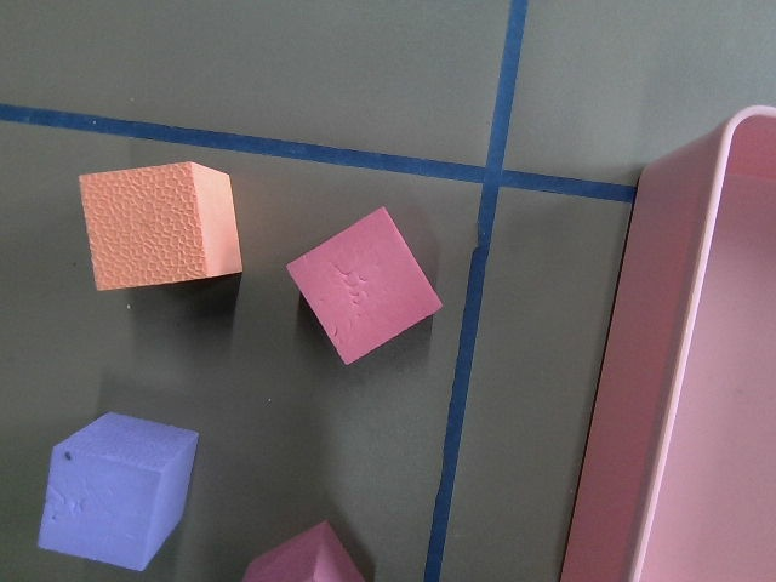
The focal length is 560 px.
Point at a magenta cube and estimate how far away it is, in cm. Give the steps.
Pixel: (361, 281)
Edges: (335, 236), (394, 335)
Size in the image = √((394 - 335)² + (335 - 236)²) = 115 px
Actual size ≈ 6.0 cm
Distance = focal length · actual size / size in the image = 560 · 6.0 / 115 = 29.2 cm
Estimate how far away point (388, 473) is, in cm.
36.1
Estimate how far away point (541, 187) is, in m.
0.342
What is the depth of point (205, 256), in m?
0.289
